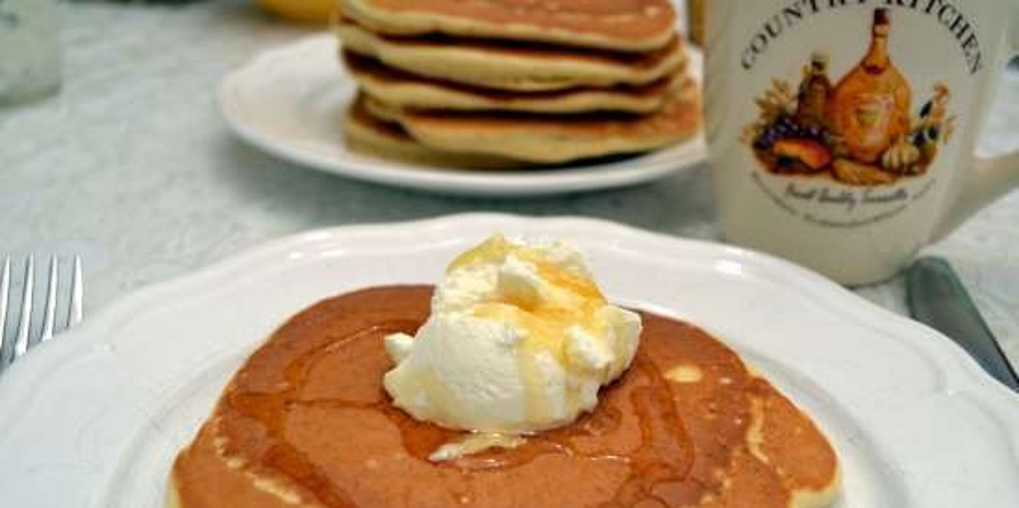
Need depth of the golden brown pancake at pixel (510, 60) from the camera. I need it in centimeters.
55.5 centimeters

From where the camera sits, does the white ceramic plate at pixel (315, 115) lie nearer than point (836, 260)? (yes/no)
no

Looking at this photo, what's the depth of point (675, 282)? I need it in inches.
19.6 inches

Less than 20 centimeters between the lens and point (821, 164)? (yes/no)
no

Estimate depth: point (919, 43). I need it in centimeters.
48.3 centimeters

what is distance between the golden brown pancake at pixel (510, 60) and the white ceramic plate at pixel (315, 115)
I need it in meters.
0.108 meters

